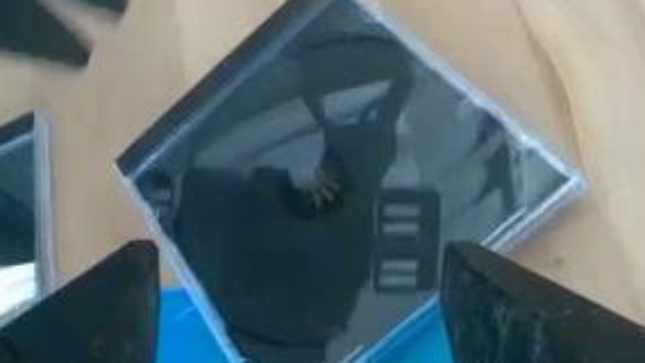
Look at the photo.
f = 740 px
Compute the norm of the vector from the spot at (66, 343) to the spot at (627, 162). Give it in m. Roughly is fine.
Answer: 0.21 meters
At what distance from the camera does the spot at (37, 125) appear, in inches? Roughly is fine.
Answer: 14 inches
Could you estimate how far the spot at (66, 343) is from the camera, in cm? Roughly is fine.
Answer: 7 centimeters
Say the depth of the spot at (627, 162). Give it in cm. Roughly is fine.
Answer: 24 centimeters
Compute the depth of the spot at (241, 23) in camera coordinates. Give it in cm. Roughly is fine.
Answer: 33 centimeters
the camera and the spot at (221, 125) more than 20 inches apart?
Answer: no
